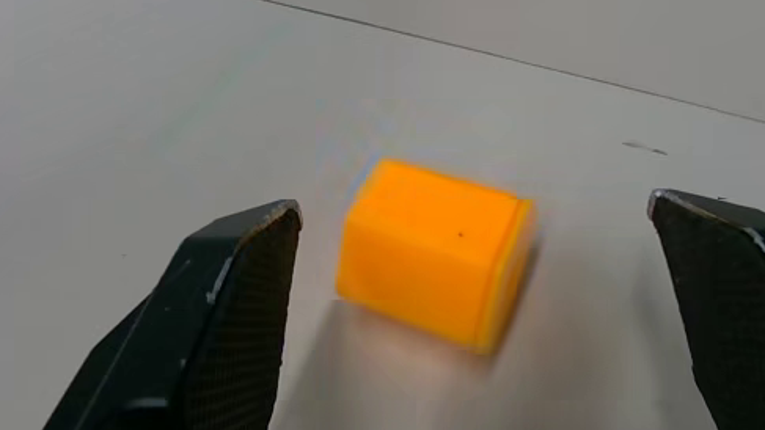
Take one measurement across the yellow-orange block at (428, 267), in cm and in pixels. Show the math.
Real span ≈ 2.8 cm
Edges: (410, 327), (458, 177)
Span in the image = √((458 - 410)² + (327 - 177)²) = 157 px
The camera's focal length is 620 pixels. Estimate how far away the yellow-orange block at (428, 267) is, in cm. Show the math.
Depth = focal length × real span / span in the image = 620 × 2.8 / 157 = 11.1 cm
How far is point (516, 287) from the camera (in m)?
0.124
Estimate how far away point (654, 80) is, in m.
0.175
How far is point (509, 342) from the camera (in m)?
0.118
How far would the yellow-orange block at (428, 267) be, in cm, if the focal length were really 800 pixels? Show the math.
Depth = focal length × real span / span in the image = 800 × 2.8 / 157 = 14.3 cm
